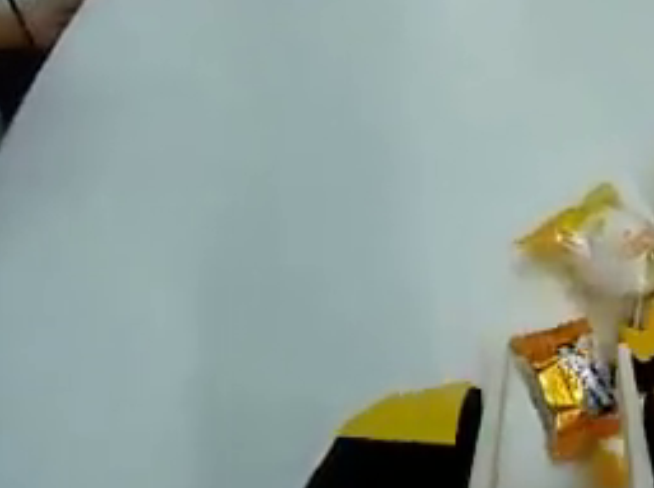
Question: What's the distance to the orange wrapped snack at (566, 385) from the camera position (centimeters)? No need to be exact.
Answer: 15 cm

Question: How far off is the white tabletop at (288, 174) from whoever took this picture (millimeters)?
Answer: 240 mm

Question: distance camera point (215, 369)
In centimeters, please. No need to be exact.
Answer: 20 cm

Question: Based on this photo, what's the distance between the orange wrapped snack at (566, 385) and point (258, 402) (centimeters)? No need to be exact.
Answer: 10 cm

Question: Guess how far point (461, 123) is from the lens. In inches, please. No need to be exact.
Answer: 9 in

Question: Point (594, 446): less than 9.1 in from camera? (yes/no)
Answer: Yes

